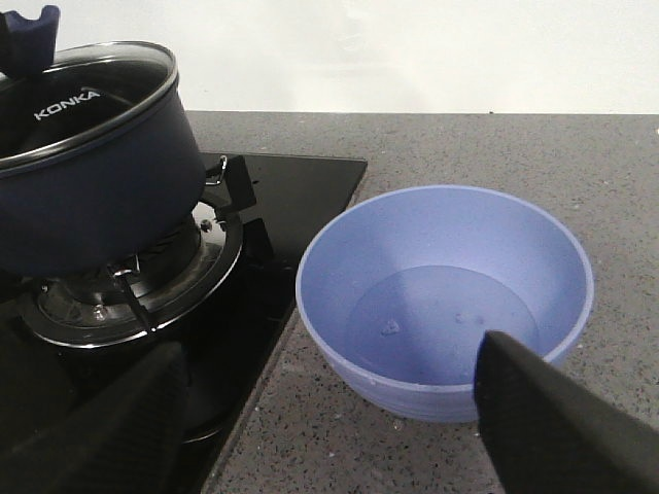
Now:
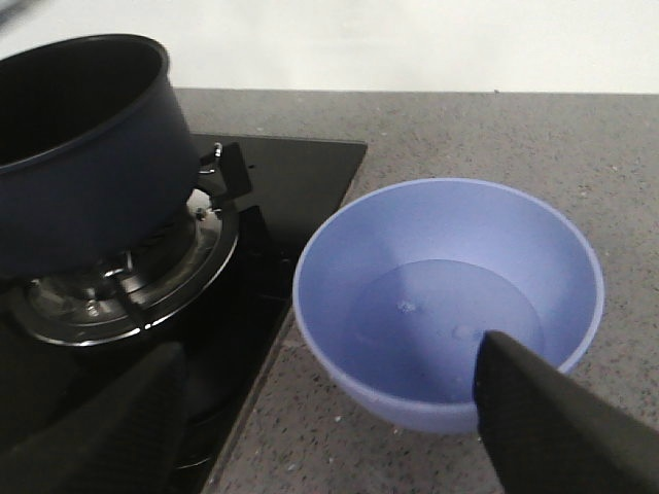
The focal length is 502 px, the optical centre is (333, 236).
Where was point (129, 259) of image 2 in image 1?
[137, 262]
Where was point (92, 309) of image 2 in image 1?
[99, 313]
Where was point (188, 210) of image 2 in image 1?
[194, 221]
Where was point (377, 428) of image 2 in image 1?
[377, 425]
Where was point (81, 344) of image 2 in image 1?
[88, 346]
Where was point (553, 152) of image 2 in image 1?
[546, 168]
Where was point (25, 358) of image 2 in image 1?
[31, 361]
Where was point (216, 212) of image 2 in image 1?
[221, 224]
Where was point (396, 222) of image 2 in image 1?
[396, 228]
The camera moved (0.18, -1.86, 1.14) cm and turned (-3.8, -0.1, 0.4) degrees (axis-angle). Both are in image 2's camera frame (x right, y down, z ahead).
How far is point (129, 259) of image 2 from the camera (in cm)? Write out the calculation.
Same point in image 1: (137, 262)
Lens distortion: small
With the camera's turn undone = (137, 262) rotated by (3.8, 0.1, -0.4) degrees = (138, 230)
Disparity in y = 230 - 259 = -29 px
Pixels from centre = 230 - 236 = -6 px
Depth = (focal length * move down - pixels from centre * move ahead) / disparity = (502 * (-1.86) - (-6) * 1.14) / (-29) = (-933.72 - (-6.84)) / (-29) = -926.88 / (-29) = 32.0 cm
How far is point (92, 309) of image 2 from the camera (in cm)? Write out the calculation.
Same point in image 1: (99, 313)
Lens distortion: small
With the camera's turn undone = (99, 313) rotated by (3.8, 0.1, -0.4) degrees = (102, 281)
Disparity in y = 281 - 309 = -28 px
Pixels from centre = 281 - 236 = 45 px
Depth = (focal length * move down - pixels from centre * move ahead) / disparity = (502 * (-1.86) - 45 * 1.14) / (-28) = (-933.72 - 51.3) / (-28) = -985.02 / (-28) = 35.2 cm
